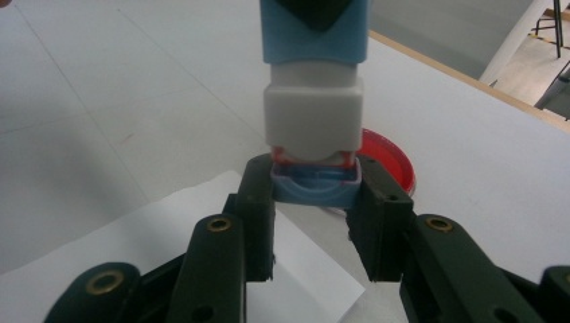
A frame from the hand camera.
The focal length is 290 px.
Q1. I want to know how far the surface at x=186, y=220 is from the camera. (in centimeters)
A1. 15.0 centimeters

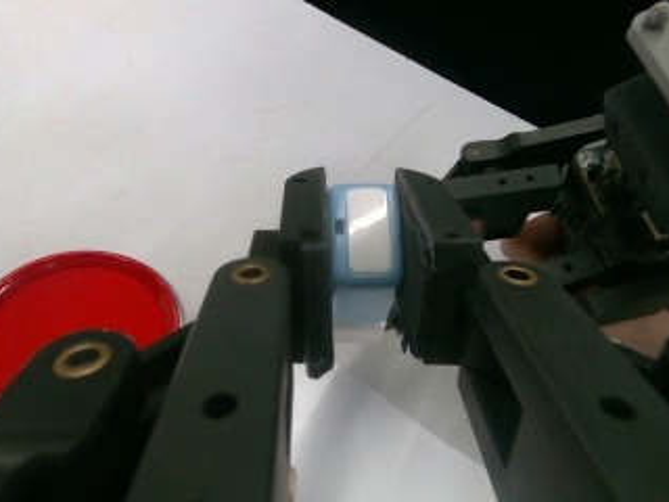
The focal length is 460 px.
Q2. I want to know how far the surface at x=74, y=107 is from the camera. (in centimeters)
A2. 26.9 centimeters

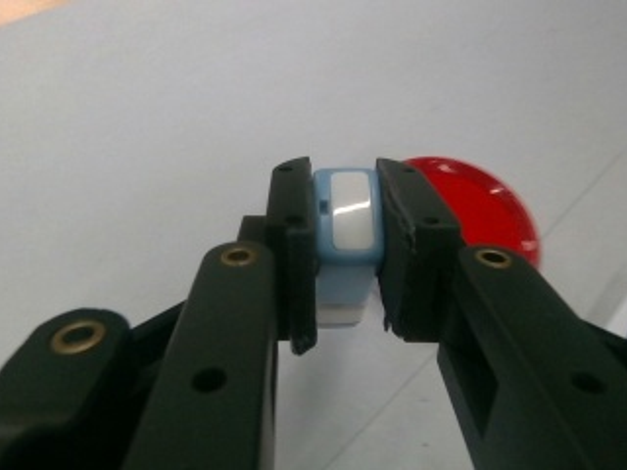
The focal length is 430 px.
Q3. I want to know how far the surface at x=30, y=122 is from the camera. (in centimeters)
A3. 20.6 centimeters

